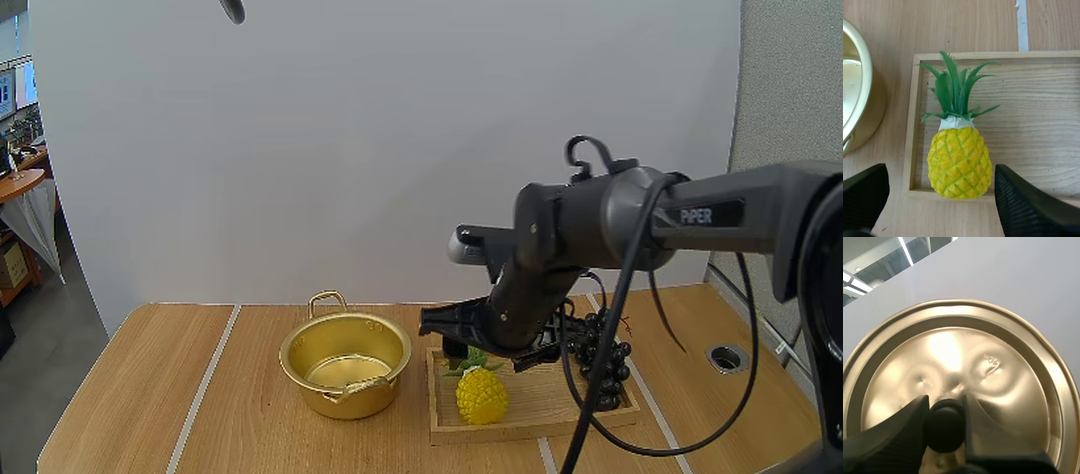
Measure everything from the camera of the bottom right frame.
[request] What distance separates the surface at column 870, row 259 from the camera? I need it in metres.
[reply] ~1.40 m
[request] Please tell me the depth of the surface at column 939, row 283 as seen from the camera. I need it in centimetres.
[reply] ~34 cm
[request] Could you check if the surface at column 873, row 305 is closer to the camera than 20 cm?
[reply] no
